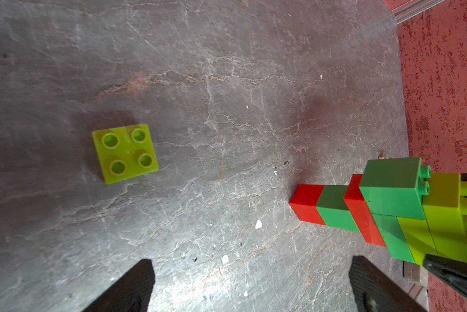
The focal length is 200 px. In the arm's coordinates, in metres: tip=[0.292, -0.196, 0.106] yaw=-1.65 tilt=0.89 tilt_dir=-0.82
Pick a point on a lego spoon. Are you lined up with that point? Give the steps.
Lego spoon: at (393, 199)
Spot straight below the gripper: (179, 231)
Offset right in the image ≈ 0.121 m
Offset up in the image ≈ 0.025 m
Image right, in the arm's axes = (cos(yaw), sin(yaw)) = (cos(-1.65), sin(-1.65)) = (-0.079, -0.997)
Image up, in the arm's axes = (-sin(yaw), cos(yaw)) = (0.997, -0.079)
Move = offset right × image right + offset up × image up = 0.121 × (-0.079, -0.997) + 0.025 × (0.997, -0.079) = (0.015, -0.123) m
Goal = tip + move = (0.292, -0.196) + (0.015, -0.123) = (0.307, -0.319) m
Length of the move = √(0.015² + (-0.123)²) = 0.124 m
Lined up (within 0.02 m)? 0.124 ≥ 0.02, so no
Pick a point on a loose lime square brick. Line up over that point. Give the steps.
Loose lime square brick: at (125, 153)
Spot straight below the gripper: (179, 231)
Offset right in the image ≈ -0.046 m
Offset up in the image ≈ 0.056 m
Image right, in the arm's axes = (cos(yaw), sin(yaw)) = (cos(-1.65), sin(-1.65)) = (-0.079, -0.997)
Image up, in the arm's axes = (-sin(yaw), cos(yaw)) = (0.997, -0.079)
Move = offset right × image right + offset up × image up = -0.046 × (-0.079, -0.997) + 0.056 × (0.997, -0.079) = (0.059, 0.041) m
Goal = tip + move = (0.292, -0.196) + (0.059, 0.041) = (0.351, -0.155) m
Length of the move = √(0.059² + 0.041²) = 0.072 m
Already lined up (within 0.02 m)? 0.072 ≥ 0.02, so no
